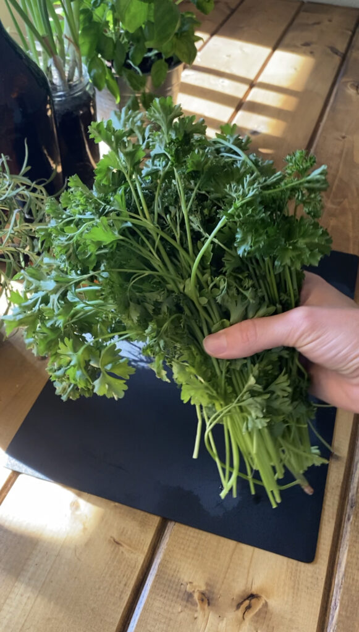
[request] Work out how far the metal tin pot near [128, 93] is from the glass jar near [76, 128].
a: 42 mm b: 84 mm
[reply] b
[request] i need the depth for the metal tin pot
a: 1585 mm b: 3033 mm c: 5805 mm d: 828 mm
[reply] d
